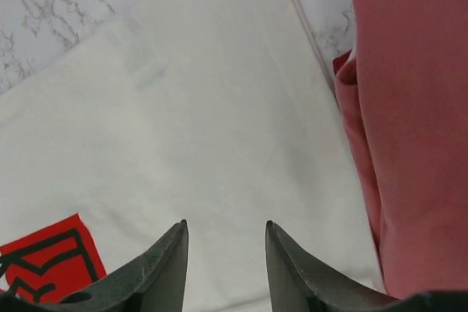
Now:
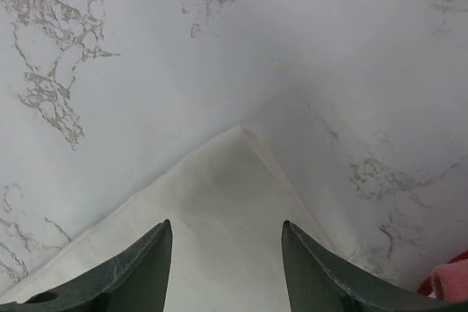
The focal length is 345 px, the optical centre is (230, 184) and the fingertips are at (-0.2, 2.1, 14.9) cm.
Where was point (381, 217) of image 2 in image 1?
[344, 4]
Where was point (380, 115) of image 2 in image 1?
out of view
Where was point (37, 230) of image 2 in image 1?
[92, 8]
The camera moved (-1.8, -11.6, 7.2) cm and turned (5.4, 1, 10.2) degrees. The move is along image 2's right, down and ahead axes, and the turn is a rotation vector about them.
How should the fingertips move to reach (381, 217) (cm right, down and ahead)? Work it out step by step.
In image 1: (344, 4)
Lens distortion: small
Corrected for the turn = (344, 4) rotated by (-5.4, -1, -10.2) degrees = (303, 28)
Parallax in y = 28 - 217 = -189 px
Pixels from centre = 28 - 184 = -156 px
Depth = (focal length * move down - pixels from centre * move ahead) / parallax = (345 * (-11.6) - (-156) * 7.2) / (-189) = (-4002 - (-1123.2)) / (-189) = -2878.8 / (-189) = 15.2 cm
Right of the camera = (x - centre x) * depth / focal length = (381 - 230) * 15.2 / 345 = 6.7 cm
Down from the camera = (y - centre y) * depth / focal length = (217 - 184) * 15.2 / 345 = 1.5 cm
From the fingertips = (right, down, depth) - fingertips = (6.7, 1.5, 15.2) - (-0.2, 2.1, 14.9) = (6.9, -0.6, 0.3) cm
Between the fingers? no
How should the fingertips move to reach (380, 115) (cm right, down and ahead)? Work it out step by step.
In image 1: out of view, so can't triangulate
Estimated depth ≈ 14.7 cm
Right of the camera = (x - centre x) * depth / focal length = (380 - 230) * 14.7 / 345 = 6.4 cm
Down from the camera = (y - centre y) * depth / focal length = (115 - 184) * 14.7 / 345 = -2.9 cm
From the fingertips = (right, down, depth) - fingertips = (6.4, -2.9, 14.7) - (-0.2, 2.1, 14.9) = (6.6, -5.0, -0.2) cm
Between the fingers? no
